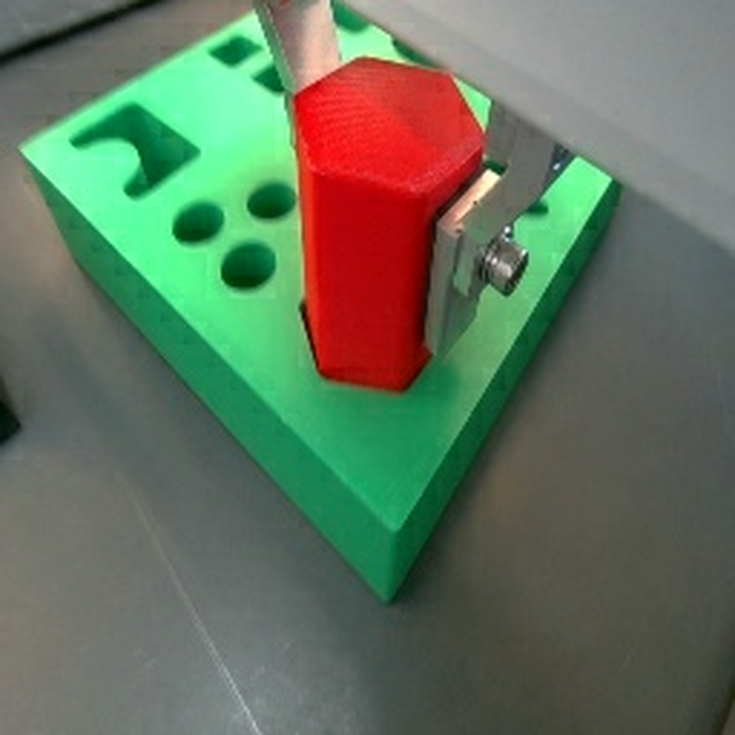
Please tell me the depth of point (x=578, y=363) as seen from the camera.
Approximately 21.2 centimeters
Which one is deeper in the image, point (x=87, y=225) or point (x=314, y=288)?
Point (x=87, y=225)
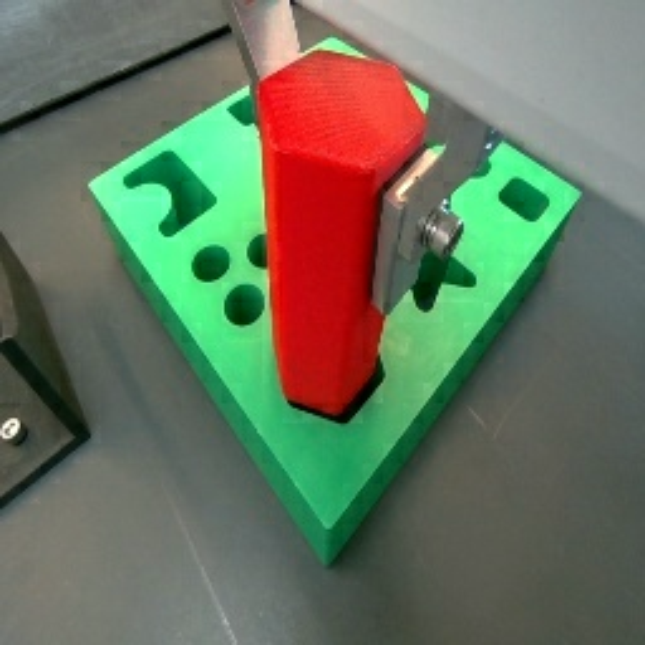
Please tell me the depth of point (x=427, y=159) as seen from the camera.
Approximately 10.7 centimeters
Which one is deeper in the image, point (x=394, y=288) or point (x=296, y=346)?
Point (x=296, y=346)
